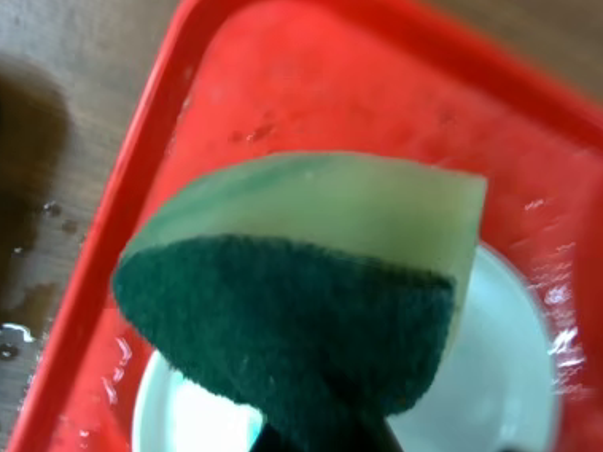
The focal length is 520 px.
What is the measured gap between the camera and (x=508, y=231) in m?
0.232

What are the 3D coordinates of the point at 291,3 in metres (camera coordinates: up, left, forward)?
(0.086, 0.003, 0.203)

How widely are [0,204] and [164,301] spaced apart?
15.9 centimetres

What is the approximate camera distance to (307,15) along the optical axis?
0.672 feet

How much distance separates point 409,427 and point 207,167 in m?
0.152

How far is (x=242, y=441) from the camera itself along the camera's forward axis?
0.749 feet

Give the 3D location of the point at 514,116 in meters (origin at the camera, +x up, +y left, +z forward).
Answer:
(0.048, -0.094, 0.223)

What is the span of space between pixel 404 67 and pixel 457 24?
0.085 feet

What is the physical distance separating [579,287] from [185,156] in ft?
0.634

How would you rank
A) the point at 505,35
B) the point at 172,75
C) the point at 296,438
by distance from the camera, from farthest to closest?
the point at 505,35 > the point at 172,75 > the point at 296,438

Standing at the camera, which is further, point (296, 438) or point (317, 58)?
point (317, 58)

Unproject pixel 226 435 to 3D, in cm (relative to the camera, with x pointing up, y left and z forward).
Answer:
(-9.2, 3.3, 22.7)

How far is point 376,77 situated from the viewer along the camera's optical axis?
21.2 cm

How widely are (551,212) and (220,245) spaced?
0.208m

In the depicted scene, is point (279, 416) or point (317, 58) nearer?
point (279, 416)

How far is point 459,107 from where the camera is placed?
0.219 meters

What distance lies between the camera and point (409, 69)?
21.4 cm

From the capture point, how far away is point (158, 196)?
208 millimetres

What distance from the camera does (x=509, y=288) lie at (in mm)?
231

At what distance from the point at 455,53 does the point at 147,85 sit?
0.403 ft

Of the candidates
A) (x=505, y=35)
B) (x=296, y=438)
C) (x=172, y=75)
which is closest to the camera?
(x=296, y=438)

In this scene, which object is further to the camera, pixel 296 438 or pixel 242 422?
pixel 242 422

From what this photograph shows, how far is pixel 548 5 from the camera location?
22.0cm
